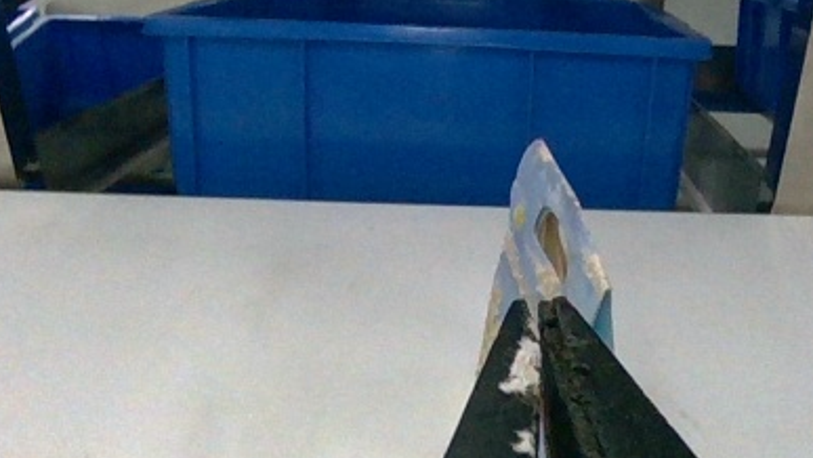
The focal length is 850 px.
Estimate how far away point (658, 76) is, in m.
0.700
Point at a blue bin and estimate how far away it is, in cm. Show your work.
Pixel: (337, 122)
Endpoints: (169, 86), (690, 97)
Apparent size = √((690 − 169)² + (97 − 86)²) = 521 px
Physical size ≈ 43.7 cm
Depth = focal length × physical size ÷ apparent size = 850 × 43.7 ÷ 521 = 71.3 cm
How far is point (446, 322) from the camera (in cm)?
54.7
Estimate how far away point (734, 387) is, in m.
0.500
